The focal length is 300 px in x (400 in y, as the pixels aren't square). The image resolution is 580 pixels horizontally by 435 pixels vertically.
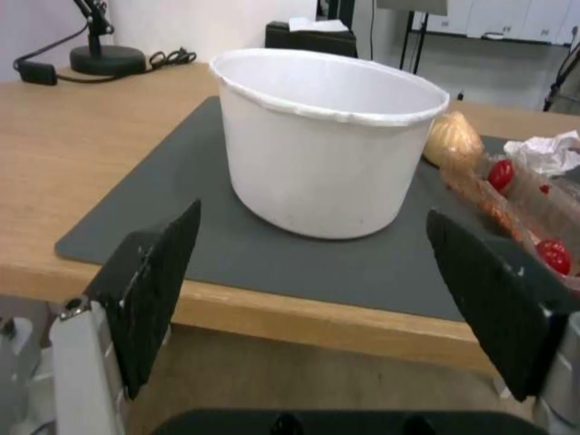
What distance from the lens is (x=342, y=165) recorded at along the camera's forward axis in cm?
22.3

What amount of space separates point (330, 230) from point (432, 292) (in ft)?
0.292

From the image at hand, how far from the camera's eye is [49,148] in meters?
0.348

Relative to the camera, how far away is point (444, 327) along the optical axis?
20.9 centimetres

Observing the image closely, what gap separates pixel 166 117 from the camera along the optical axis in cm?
46.0

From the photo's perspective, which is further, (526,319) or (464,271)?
(464,271)

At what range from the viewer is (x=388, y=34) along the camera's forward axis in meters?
2.635

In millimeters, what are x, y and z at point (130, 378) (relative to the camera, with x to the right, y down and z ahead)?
(-43, 33, 79)

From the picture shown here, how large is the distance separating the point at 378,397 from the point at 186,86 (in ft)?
3.142

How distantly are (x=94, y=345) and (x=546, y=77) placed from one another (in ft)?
11.978

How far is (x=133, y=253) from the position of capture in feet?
0.293

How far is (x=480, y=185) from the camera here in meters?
0.302

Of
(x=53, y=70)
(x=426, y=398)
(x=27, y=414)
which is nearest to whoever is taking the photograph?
(x=27, y=414)

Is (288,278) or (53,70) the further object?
(53,70)

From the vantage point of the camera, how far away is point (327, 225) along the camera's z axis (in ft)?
0.834

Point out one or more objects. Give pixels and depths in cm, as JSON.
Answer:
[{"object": "bowl", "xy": [321, 151], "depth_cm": 21.7}]

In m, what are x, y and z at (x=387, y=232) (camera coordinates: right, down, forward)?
(0.094, 0.010, 0.280)

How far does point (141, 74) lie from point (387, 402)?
1050mm
